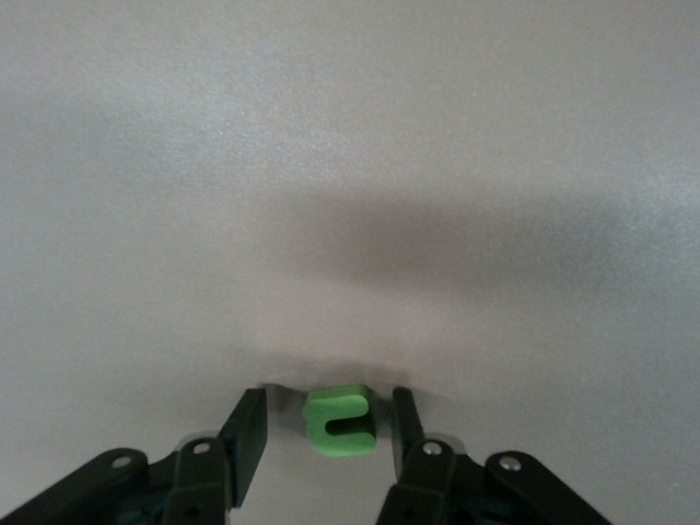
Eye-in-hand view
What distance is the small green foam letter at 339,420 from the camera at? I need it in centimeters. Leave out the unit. 15.6
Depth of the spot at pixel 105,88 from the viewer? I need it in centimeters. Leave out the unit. 14.1
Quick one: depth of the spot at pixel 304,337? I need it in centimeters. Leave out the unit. 15.3
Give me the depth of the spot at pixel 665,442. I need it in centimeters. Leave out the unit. 14.9
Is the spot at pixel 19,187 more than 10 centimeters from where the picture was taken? Yep
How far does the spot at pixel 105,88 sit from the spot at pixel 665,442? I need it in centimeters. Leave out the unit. 22.9
